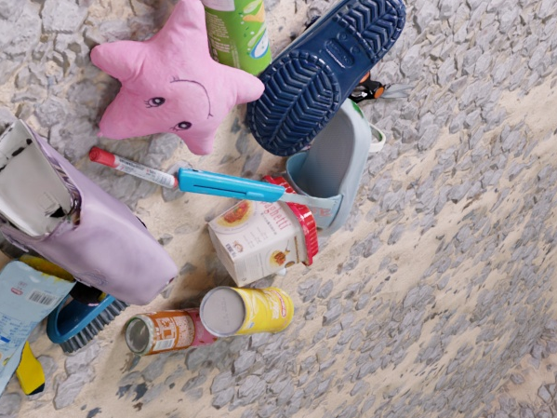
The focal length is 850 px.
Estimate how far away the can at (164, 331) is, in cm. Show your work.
Opposite edges: (124, 339), (204, 326)
Physical span across the view ≈ 11.3 cm
Span in pixels = √((204 - 124)² + (339 - 326)²) = 81 px
Distance from the camera = focal length · physical span / span in pixels = 850 · 11.3 / 81 = 118.6 cm
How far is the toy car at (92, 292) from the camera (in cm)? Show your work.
Opposite edges: (146, 225), (78, 301)
Physical span across the view ≈ 12.1 cm
Span in pixels = √((146 - 78)² + (301 - 225)²) = 102 px
Distance from the camera = focal length · physical span / span in pixels = 850 · 12.1 / 102 = 100.8 cm
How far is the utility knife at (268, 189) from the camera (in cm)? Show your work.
Opposite edges: (176, 178), (339, 205)
Physical span across the view ≈ 21.2 cm
Span in pixels = √((339 - 176)² + (205 - 178)²) = 165 px
Distance from the camera = focal length · physical span / span in pixels = 850 · 21.2 / 165 = 109.2 cm
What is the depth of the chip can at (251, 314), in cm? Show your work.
Opposite edges: (198, 311), (293, 311)
Physical span across the view ≈ 14.0 cm
Span in pixels = 293 - 198 = 95 px
Distance from the camera = focal length · physical span / span in pixels = 850 · 14.0 / 95 = 125.3 cm
